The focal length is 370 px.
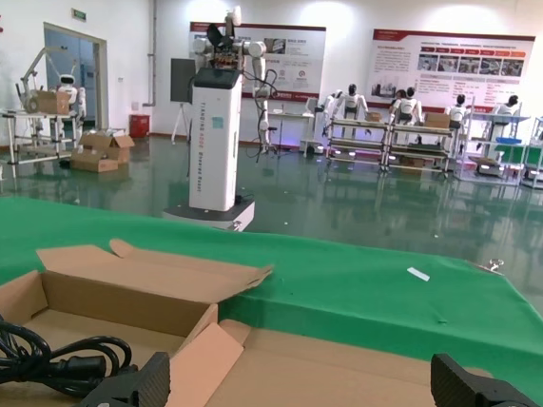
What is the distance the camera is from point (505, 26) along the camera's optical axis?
575.5cm

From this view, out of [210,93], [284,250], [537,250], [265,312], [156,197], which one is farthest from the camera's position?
[156,197]

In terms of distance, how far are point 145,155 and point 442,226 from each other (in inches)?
169.18

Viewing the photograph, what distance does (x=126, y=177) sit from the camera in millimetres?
4488

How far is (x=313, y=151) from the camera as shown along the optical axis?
21.014ft

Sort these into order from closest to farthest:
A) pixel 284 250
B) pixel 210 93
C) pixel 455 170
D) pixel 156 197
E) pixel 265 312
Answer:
pixel 265 312 → pixel 284 250 → pixel 210 93 → pixel 156 197 → pixel 455 170

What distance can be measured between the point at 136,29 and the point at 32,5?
188.2 centimetres

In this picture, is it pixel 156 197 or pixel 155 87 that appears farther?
pixel 155 87

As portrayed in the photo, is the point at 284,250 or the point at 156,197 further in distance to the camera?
the point at 156,197

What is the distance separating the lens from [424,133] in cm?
570.7

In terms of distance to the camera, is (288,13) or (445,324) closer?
(445,324)

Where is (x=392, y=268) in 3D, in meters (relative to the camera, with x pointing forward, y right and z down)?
(0.682, 0.222, 0.120)

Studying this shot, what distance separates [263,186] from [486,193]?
9.779 ft

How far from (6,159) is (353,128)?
16.029 ft

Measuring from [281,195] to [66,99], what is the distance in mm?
3099

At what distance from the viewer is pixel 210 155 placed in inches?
99.45

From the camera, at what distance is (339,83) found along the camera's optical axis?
635.5 cm

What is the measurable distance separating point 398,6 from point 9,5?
217.16 inches

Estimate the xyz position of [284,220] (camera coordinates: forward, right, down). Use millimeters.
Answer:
(3415, 121, 153)

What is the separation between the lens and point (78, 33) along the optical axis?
5.54 metres

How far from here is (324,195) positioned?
4278 mm

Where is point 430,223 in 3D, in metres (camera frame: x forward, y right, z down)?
(3.607, 1.543, 0.200)

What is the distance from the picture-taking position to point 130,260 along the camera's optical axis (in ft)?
2.15
